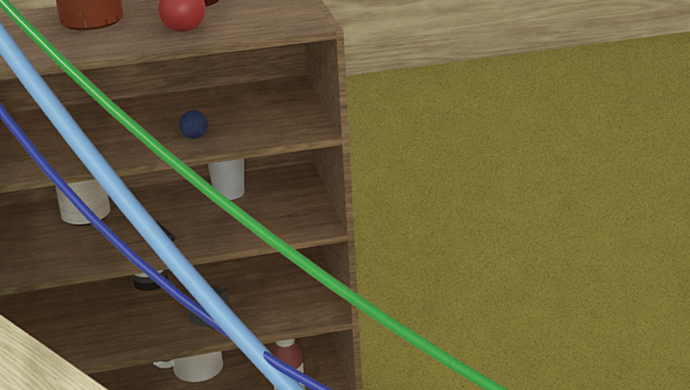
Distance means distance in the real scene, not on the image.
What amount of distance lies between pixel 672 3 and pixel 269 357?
3471 millimetres

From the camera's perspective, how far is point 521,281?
90.05 inches

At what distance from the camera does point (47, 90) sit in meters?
0.35

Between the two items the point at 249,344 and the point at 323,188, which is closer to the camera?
the point at 249,344

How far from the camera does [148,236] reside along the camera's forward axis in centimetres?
34.1

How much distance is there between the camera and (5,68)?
1.34 m

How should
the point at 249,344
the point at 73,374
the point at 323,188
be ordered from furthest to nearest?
the point at 323,188 → the point at 73,374 → the point at 249,344

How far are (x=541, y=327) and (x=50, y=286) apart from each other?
1043mm

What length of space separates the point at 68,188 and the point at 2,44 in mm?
52

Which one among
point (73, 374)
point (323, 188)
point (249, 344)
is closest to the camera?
point (249, 344)

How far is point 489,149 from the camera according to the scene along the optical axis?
9.431 ft

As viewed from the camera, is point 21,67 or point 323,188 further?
point 323,188

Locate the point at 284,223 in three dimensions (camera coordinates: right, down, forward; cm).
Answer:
(-9.0, 4.2, 159.1)

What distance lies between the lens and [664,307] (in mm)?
2175

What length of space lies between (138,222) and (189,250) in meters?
1.20

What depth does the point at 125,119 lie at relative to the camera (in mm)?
327

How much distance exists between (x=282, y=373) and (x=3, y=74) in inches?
43.32

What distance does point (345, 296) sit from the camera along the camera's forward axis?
299 millimetres

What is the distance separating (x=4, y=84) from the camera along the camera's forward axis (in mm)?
1598

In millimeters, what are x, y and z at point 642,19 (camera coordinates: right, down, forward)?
(989, -583, 3550)

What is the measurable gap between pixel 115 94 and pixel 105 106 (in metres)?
1.35

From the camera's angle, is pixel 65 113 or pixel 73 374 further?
pixel 73 374

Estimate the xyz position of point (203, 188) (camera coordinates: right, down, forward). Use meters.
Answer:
(-0.042, -0.002, 0.317)
